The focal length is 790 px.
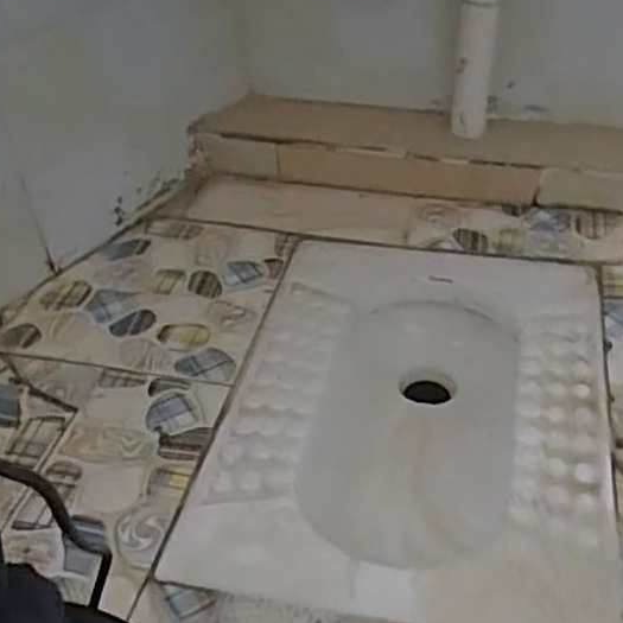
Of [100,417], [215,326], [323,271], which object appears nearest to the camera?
[100,417]

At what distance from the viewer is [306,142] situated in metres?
1.164

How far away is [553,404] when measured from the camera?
85.0 cm

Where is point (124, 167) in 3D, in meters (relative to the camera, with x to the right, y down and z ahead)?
(-0.255, -0.196, 1.089)

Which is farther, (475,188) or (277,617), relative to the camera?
(475,188)

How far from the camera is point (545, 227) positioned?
112.3cm

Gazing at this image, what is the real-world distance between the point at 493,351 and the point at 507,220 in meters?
0.217

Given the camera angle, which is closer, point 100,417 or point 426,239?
point 100,417

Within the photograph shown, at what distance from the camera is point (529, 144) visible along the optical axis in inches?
46.10

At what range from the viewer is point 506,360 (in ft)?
3.321

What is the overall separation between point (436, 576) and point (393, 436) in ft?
0.882

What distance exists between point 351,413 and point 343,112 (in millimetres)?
495

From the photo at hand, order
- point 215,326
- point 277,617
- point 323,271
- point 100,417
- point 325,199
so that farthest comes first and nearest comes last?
point 325,199, point 323,271, point 215,326, point 100,417, point 277,617

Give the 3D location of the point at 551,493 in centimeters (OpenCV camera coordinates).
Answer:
(23.1, 17.5, 75.2)

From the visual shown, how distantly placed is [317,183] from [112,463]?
0.561 m

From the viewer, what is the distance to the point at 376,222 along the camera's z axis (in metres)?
1.132

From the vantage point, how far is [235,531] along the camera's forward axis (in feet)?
2.376

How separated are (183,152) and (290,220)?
0.218 metres

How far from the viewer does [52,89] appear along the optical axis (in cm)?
111.3

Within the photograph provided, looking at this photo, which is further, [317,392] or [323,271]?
[323,271]

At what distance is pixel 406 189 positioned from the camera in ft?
3.835

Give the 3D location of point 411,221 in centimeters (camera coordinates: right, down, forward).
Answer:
(14.3, -12.9, 112.5)

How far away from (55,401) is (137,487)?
0.165 meters
